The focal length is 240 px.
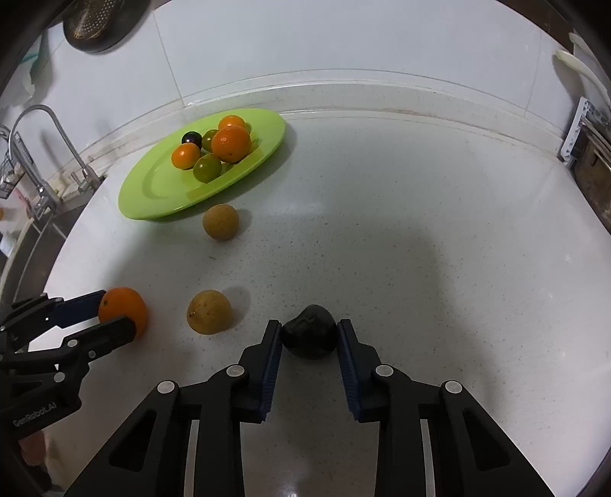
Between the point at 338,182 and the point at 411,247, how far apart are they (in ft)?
0.280

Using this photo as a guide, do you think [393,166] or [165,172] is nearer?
[393,166]

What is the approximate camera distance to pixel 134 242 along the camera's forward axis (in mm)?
186

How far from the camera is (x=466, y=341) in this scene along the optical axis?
0.112 m

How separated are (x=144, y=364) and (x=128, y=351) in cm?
2.1

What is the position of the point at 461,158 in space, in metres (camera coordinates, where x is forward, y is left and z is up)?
(0.207, -0.173, 0.119)

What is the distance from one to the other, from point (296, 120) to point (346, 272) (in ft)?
0.777

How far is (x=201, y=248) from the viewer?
169 mm

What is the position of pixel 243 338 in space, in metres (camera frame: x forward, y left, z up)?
(0.129, 0.039, -0.044)

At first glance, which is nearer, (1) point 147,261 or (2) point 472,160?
(1) point 147,261

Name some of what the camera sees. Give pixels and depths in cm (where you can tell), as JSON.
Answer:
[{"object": "tiled wall", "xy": [306, 38]}, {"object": "dark fruit", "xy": [310, 332], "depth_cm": 10.7}]

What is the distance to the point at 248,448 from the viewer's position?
0.094m

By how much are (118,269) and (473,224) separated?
1.043ft

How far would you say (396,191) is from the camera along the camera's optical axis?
0.596 ft

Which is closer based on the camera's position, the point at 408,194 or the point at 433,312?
the point at 433,312

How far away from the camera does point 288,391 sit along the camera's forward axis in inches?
4.38

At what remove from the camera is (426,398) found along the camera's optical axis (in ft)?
0.211

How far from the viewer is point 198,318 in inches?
4.54
